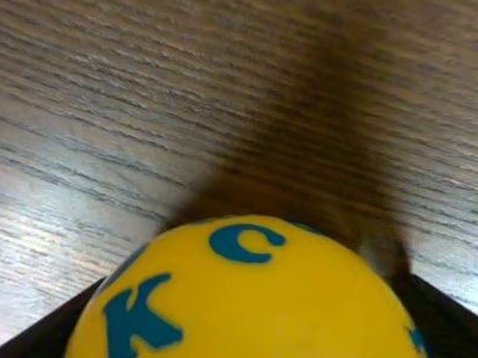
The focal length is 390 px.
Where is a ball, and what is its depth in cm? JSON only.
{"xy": [244, 296], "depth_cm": 6.1}
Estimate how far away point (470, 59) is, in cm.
7.9
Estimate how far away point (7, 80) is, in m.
0.094
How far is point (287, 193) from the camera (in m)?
0.094
